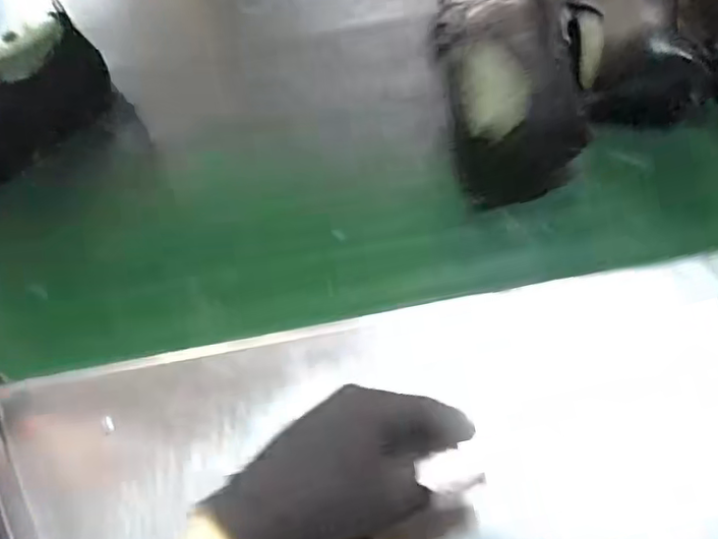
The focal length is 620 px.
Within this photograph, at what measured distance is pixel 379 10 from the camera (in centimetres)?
65.1

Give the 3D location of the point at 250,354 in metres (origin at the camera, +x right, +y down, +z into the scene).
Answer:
(-0.079, 0.064, 0.471)

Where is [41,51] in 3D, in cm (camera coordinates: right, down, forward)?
(-27.7, -19.1, 59.2)

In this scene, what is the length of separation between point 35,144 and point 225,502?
17.05 inches

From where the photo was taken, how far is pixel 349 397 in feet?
1.147

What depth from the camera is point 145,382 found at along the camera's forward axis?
46.9 centimetres

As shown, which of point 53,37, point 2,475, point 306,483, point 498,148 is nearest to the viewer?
point 306,483

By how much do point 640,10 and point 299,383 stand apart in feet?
1.418

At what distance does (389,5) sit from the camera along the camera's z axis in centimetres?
65.1

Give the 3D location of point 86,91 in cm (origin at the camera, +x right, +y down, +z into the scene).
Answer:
(-24.7, -16.3, 61.2)

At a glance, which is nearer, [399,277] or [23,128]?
[399,277]

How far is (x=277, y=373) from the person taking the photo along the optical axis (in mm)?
465

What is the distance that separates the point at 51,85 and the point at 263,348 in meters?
0.327

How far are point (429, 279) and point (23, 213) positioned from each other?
37.9cm

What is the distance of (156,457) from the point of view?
45.2cm

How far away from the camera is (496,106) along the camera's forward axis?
48.3 centimetres

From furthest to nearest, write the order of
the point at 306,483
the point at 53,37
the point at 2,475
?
the point at 53,37 > the point at 2,475 > the point at 306,483

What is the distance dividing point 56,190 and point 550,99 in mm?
454

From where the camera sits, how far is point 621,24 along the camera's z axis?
0.538m

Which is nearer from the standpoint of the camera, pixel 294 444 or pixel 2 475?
pixel 294 444

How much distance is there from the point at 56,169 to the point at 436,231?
1.170ft

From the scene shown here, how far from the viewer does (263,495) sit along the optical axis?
12.66 inches

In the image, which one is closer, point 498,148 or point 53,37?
point 498,148
